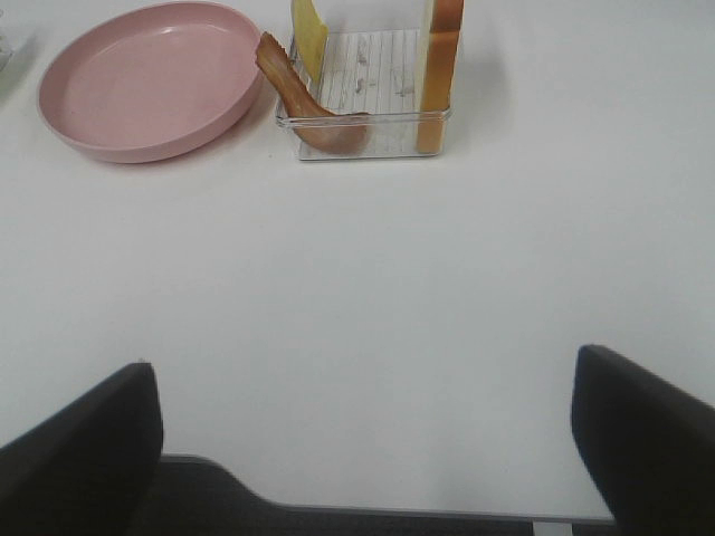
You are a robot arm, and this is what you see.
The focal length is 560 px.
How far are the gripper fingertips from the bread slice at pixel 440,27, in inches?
approximately 11.7 in
